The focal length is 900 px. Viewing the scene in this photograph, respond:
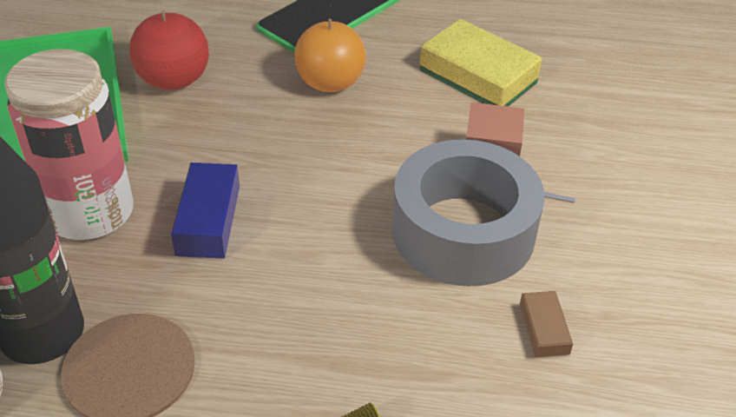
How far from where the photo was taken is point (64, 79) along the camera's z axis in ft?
2.082

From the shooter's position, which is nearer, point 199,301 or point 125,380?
point 125,380

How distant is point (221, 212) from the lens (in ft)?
2.300

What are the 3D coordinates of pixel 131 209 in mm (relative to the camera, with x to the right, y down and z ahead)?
(-191, 1, 729)

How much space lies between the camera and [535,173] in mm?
711

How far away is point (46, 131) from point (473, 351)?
33.8cm

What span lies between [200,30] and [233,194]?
0.189 m

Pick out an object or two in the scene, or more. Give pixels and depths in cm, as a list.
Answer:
- sponge (480,64): 84.1 cm

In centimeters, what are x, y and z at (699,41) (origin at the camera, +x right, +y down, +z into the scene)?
(34.1, -17.2, 92.9)

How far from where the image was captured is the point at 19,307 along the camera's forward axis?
588 millimetres

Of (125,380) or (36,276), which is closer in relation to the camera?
(36,276)

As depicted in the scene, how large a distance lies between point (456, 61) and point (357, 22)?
138 millimetres

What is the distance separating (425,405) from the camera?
615 mm

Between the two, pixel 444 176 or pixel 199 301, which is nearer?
pixel 199 301

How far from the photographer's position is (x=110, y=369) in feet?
2.050

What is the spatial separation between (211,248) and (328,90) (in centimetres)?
21.7

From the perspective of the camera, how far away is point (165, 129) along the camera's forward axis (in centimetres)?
81.3

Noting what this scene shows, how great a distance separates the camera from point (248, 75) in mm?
872
